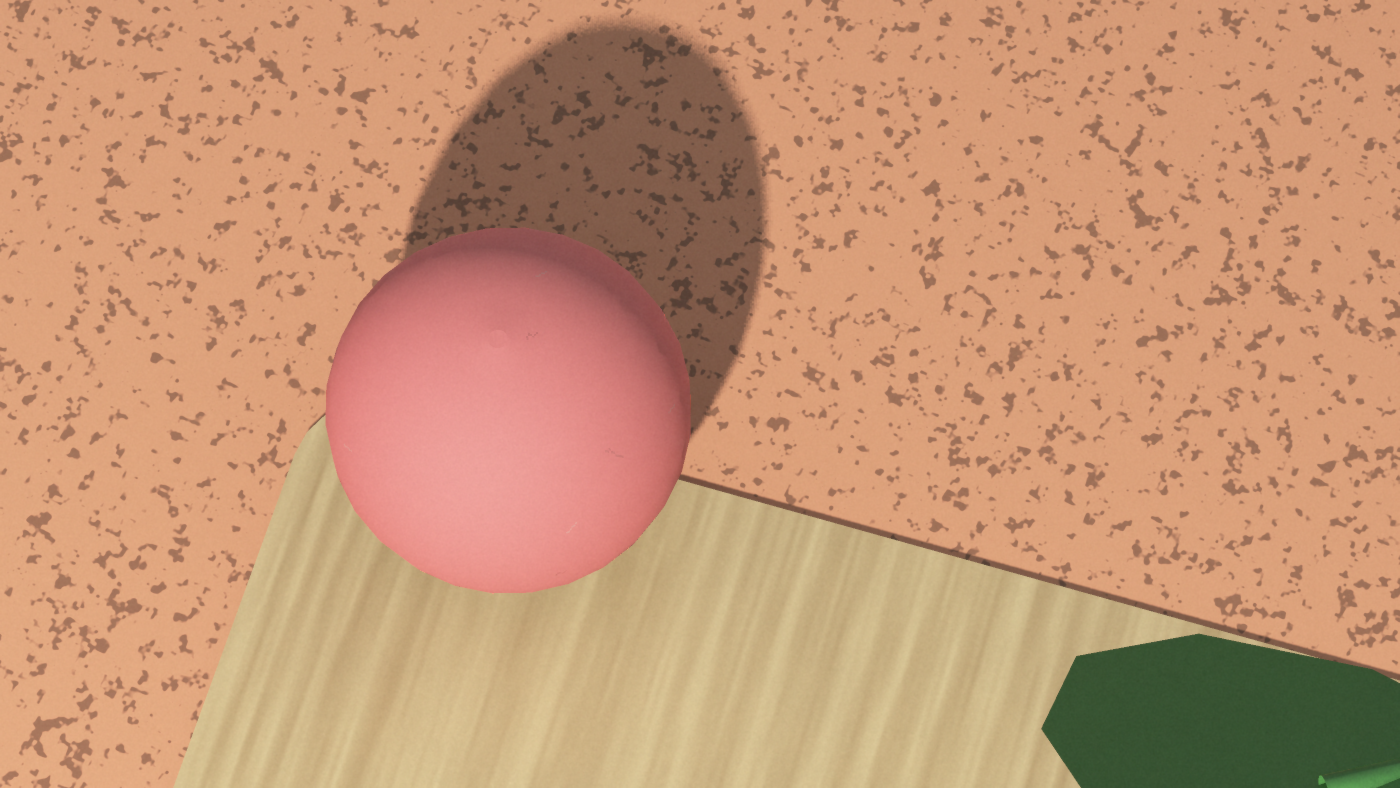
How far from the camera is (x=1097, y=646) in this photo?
66.3cm

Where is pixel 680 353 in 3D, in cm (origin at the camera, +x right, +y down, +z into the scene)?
(-0.3, -0.6, 64.6)

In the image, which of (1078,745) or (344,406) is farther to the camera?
(344,406)

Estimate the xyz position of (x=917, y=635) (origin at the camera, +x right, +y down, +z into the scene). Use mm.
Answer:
(35, 38, 664)

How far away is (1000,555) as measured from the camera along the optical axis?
0.670 metres

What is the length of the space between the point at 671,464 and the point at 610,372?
0.021 metres

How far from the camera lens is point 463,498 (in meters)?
0.625

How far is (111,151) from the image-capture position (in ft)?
2.296

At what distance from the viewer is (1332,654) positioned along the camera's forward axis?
2.176 feet

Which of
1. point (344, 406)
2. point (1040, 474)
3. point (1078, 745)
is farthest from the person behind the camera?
point (1040, 474)

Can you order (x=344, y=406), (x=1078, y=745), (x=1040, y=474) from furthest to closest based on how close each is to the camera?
1. (x=1040, y=474)
2. (x=344, y=406)
3. (x=1078, y=745)

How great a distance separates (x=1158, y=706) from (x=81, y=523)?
282 millimetres

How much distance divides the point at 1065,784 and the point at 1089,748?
22.4 cm

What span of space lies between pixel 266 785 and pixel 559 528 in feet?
0.225

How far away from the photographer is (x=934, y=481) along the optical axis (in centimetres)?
67.5

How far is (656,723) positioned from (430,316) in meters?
0.079

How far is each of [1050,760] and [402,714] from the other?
10.2 cm

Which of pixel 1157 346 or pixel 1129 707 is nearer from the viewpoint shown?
pixel 1129 707

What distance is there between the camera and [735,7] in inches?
27.88

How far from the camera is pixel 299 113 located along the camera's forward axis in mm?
702

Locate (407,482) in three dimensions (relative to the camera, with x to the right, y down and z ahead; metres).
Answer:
(-0.044, 0.013, 0.627)

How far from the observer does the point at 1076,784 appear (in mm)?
654
